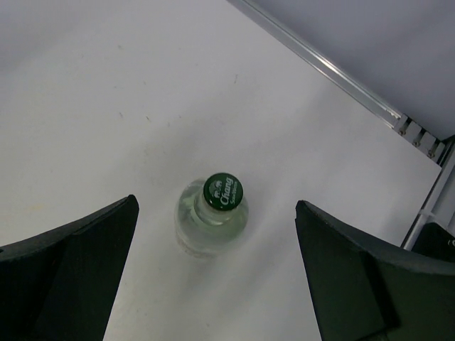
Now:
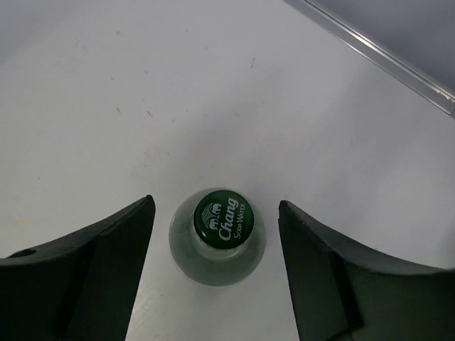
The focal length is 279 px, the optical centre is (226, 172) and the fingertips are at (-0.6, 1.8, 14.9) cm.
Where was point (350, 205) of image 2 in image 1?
[312, 197]
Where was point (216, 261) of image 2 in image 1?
[215, 225]
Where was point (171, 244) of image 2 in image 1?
[178, 217]
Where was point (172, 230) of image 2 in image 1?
[178, 207]
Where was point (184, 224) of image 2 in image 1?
[190, 200]
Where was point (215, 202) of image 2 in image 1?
[217, 180]
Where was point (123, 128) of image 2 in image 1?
[124, 130]
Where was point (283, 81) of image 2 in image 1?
[259, 93]
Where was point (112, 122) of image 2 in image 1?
[114, 125]
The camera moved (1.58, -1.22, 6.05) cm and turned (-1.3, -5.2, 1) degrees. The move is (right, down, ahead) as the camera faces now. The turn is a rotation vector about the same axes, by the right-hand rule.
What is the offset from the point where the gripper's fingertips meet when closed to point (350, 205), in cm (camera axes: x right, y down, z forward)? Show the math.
Match in image 1: (312, 197)
Lens distortion: small
Corrected for the turn = (312, 197) rotated by (1.3, 5.2, -1) degrees = (341, 190)
Parallax in y = 190 - 205 = -15 px
Pixels from centre = 190 - 172 = 18 px
Depth = (focal length * move down - pixels from centre * move ahead) / parallax = (279 * (-1.22) - 18 * 6.05) / (-15) = (-340.38 - 108.9) / (-15) = -449.28 / (-15) = 30.0 cm
Right of the camera = (x - centre x) * depth / focal length = (350 - 226) * 30.0 / 279 = 13.3 cm
Down from the camera = (y - centre y) * depth / focal length = (205 - 172) * 30.0 / 279 = 3.5 cm
Offset = (right, down, depth) - fingertips = (13.3, 3.5, 30.0) - (-0.6, 1.8, 14.9) = (13.9, 1.7, 15.1) cm
Between the fingers? no
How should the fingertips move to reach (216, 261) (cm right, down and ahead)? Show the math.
Match in image 1: (215, 225)
Lens distortion: small
Corrected for the turn = (215, 225) rotated by (1.3, 5.2, -1) degrees = (241, 218)
Parallax in y = 218 - 261 = -43 px
Pixels from centre = 218 - 172 = 46 px
Depth = (focal length * move down - pixels from centre * move ahead) / parallax = (279 * (-1.22) - 46 * 6.05) / (-43) = (-340.38 - 278.3) / (-43) = -618.68 / (-43) = 14.4 cm
Right of the camera = (x - centre x) * depth / focal length = (216 - 226) * 14.4 / 279 = -0.5 cm
Down from the camera = (y - centre y) * depth / focal length = (261 - 172) * 14.4 / 279 = 4.6 cm
Offset = (right, down, depth) - fingertips = (-0.5, 4.6, 14.4) - (-0.6, 1.8, 14.9) = (0.1, 2.8, -0.5) cm
Between the fingers? maybe
